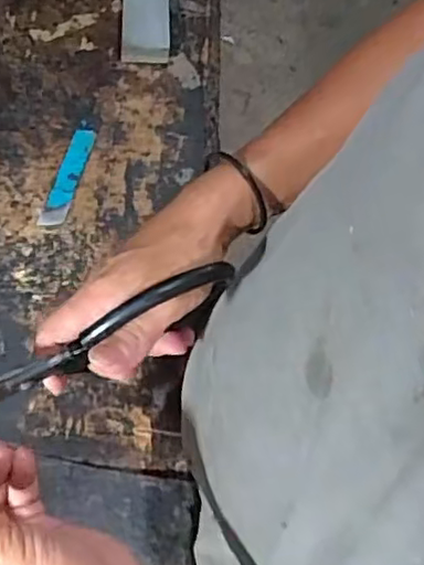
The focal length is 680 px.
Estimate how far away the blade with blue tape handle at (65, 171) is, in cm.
66.8
